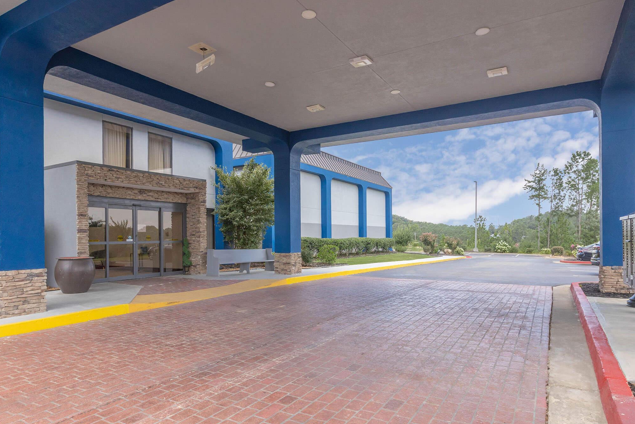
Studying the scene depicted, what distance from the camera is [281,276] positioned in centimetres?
1338

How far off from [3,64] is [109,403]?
6.52 m

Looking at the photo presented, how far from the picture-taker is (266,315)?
24.7 feet

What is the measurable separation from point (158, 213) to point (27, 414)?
36.4 feet

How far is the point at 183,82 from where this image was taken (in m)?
9.98

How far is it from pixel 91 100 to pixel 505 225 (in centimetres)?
4213

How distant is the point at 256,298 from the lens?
377 inches

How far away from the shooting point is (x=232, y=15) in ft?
22.3

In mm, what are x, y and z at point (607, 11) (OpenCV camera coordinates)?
(4967, -3424, 6479)

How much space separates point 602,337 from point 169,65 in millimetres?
9375

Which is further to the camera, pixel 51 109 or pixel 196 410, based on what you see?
pixel 51 109

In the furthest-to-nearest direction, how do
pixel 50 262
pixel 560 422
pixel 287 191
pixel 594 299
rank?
pixel 287 191, pixel 50 262, pixel 594 299, pixel 560 422

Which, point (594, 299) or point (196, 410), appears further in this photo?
point (594, 299)

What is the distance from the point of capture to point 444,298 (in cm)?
915

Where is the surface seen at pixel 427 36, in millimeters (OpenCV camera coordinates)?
(2145, -3417, 7529)

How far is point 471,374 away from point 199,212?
12.2 m

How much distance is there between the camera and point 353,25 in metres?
7.17

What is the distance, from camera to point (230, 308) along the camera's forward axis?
27.3ft

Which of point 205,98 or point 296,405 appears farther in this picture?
point 205,98

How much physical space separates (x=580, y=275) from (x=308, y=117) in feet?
38.3

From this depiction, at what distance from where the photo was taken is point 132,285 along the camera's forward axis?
11.5 meters

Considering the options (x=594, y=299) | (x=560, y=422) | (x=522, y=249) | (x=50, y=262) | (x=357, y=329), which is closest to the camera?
(x=560, y=422)

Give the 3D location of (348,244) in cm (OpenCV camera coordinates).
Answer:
(206, 214, 2594)
